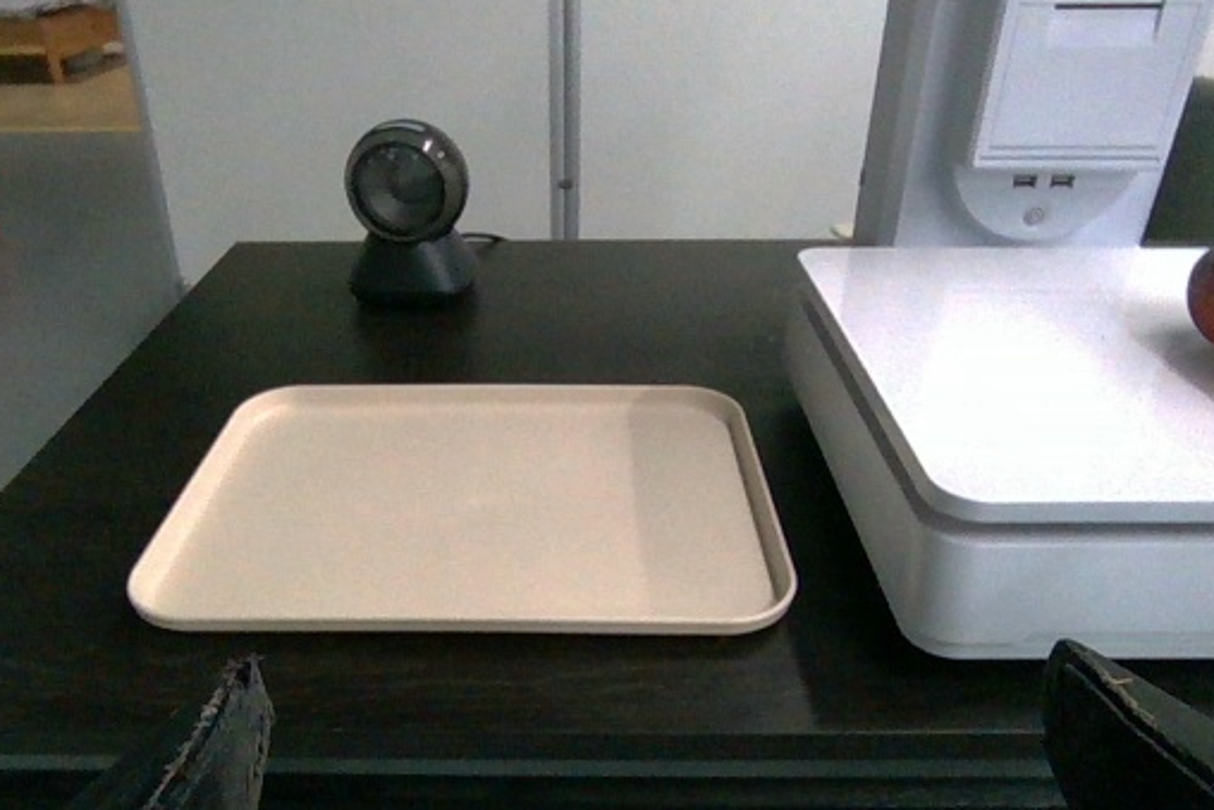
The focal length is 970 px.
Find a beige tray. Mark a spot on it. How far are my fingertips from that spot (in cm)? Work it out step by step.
Where the fingertips would meet: pixel (646, 676), depth ~ 10.0 cm
Beige tray: pixel (342, 507), depth ~ 49.9 cm
Forward = object depth - fingertip depth = 49.9 - 10.0 = 39.9 cm
Right of the fingertips ~ -12.2 cm
Down from the fingertips ~ 0.3 cm
Total distance = sqrt(forward**2 + right**2 + down**2) = sqrt(39.9**2 + (-12.2)**2 + 0.3**2) = 41.7 cm
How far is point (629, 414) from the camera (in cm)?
57.5
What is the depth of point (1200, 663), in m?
0.391
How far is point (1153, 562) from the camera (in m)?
0.353
